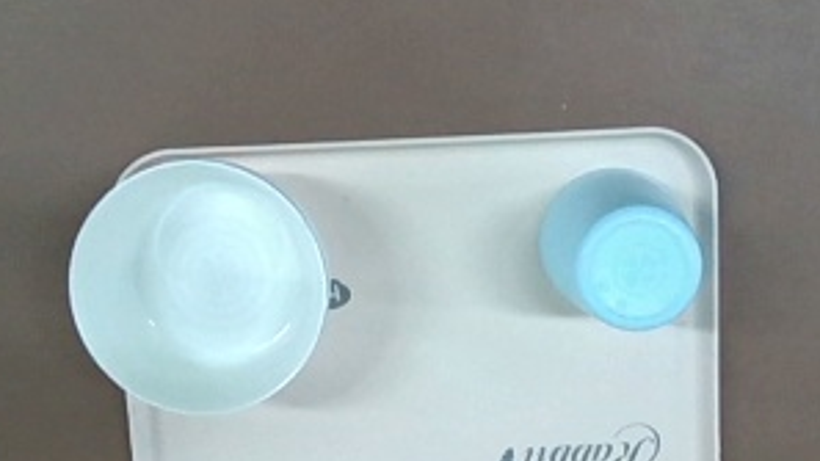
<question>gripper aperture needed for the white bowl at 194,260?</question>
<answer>Approximately 11.9 cm.</answer>
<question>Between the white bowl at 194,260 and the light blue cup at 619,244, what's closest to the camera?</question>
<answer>The light blue cup.</answer>
